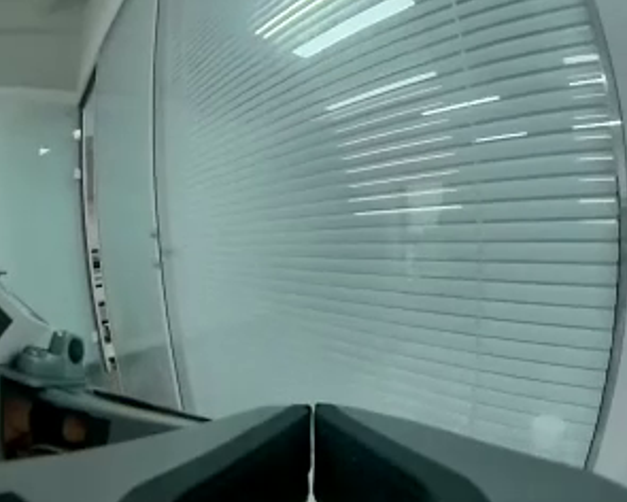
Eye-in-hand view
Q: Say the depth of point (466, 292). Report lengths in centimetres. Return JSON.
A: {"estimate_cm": 35.3}
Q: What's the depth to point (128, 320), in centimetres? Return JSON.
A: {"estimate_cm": 132.5}
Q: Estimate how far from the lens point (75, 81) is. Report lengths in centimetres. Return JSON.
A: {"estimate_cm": 223.0}
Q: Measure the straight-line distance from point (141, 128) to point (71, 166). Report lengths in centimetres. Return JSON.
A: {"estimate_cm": 188.8}
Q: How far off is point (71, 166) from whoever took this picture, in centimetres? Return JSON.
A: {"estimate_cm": 224.5}
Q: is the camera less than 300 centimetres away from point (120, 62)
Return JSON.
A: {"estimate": true}
